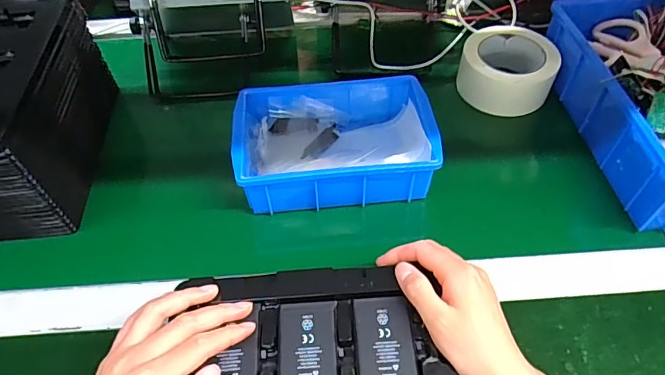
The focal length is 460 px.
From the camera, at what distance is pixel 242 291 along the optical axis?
38.1 cm

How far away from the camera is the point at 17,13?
49.6cm

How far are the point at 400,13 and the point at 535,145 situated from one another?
10.47 inches

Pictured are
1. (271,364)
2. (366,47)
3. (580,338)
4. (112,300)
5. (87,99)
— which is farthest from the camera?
(366,47)

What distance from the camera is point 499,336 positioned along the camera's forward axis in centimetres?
33.0

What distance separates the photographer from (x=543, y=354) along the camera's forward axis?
1.248ft

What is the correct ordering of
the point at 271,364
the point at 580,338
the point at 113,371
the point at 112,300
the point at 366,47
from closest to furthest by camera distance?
the point at 113,371
the point at 271,364
the point at 580,338
the point at 112,300
the point at 366,47

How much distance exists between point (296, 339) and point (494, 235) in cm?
40.7

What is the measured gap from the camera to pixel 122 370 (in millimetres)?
310

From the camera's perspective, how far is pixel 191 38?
26.18 inches

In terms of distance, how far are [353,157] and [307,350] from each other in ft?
0.71

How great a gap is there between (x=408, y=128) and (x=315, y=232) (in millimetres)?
156

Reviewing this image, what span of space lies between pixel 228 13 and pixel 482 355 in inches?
19.97

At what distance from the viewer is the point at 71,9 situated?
0.50 metres

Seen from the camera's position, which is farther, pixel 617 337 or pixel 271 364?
pixel 617 337

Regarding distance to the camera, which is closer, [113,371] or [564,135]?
[113,371]

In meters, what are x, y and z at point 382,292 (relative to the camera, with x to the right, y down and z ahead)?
(0.040, 0.085, 0.371)

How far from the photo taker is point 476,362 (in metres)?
0.32

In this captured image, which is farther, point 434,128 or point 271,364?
point 434,128

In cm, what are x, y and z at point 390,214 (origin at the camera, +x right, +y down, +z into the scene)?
(6.2, 2.9, 49.6)

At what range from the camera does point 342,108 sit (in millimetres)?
535

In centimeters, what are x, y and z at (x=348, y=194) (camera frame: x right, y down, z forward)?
(1.6, 0.7, 46.1)

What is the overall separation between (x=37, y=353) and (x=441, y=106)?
55.9cm
